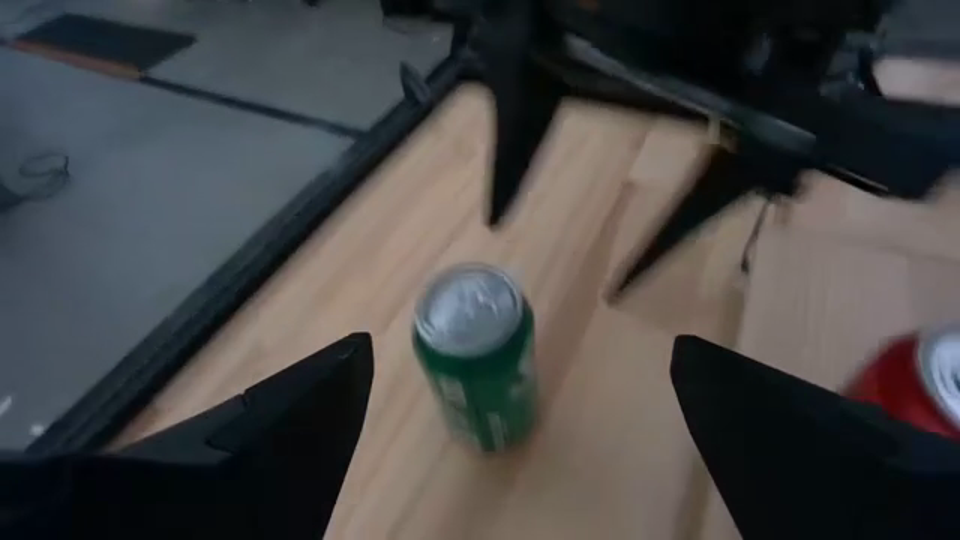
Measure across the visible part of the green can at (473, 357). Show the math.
Real size: about 5.8 cm
Opposite edges: (421, 360), (532, 355)
Size in the image = sqrt((532 - 421)^2 + (360 - 355)^2) = 111 px
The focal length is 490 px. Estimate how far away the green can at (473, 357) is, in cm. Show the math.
Depth = focal length * real size / size in the image = 490 * 5.8 / 111 = 25.6 cm
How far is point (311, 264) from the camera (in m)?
0.446
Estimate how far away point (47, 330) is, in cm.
153.9
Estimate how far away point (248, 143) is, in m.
2.108
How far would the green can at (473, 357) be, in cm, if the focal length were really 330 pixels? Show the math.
Depth = focal length * real size / size in the image = 330 * 5.8 / 111 = 17.2 cm
